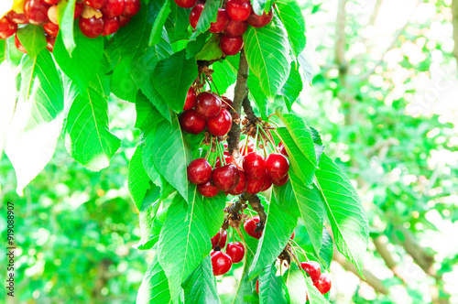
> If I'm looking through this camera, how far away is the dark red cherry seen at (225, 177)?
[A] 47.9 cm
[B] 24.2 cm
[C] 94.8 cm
[A]
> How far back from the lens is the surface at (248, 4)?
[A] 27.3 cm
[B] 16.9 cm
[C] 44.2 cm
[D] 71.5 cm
[C]
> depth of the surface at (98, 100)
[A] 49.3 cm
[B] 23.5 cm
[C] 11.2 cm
[A]
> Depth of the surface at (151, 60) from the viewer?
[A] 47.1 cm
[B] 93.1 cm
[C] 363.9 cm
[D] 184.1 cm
[A]
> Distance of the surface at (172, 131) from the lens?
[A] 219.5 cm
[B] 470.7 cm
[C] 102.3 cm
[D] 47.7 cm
[D]
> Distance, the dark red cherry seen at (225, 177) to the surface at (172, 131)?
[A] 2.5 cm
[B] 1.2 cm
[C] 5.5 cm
[C]
